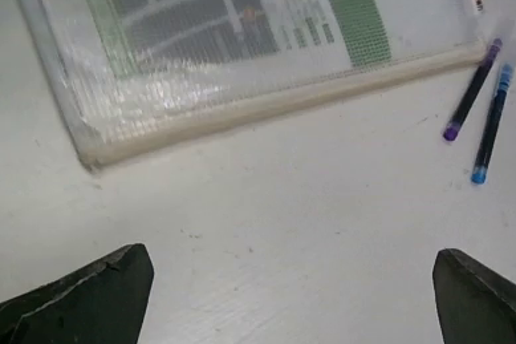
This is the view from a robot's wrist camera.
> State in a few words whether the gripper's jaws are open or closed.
open, holding nothing
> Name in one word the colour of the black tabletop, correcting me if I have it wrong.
white
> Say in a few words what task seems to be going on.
possibly picking up or sorting pens
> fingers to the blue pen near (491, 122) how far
31.7 cm
